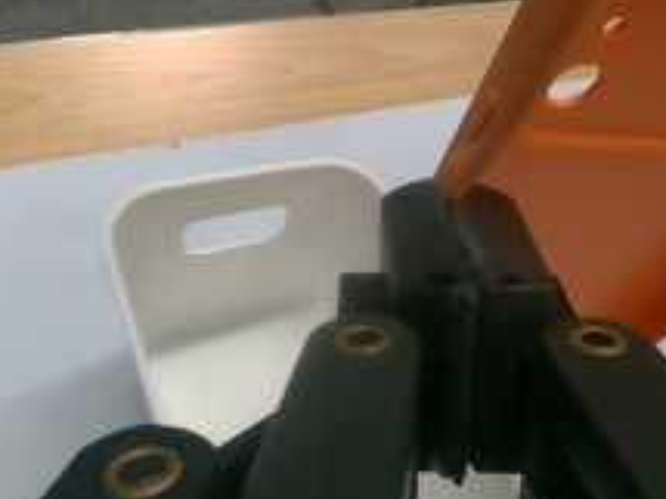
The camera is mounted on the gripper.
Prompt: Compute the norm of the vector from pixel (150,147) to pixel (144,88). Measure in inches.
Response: Roughly 2.5 inches.

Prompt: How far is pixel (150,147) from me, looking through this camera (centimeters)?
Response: Roughly 34.9 centimeters.

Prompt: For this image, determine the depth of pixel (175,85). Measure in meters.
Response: Roughly 0.400 meters.

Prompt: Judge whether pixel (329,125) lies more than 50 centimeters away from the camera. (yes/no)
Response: No.

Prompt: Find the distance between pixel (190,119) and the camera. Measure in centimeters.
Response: Roughly 39.1 centimeters.

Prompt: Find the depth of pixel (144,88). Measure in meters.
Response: Roughly 0.395 meters.

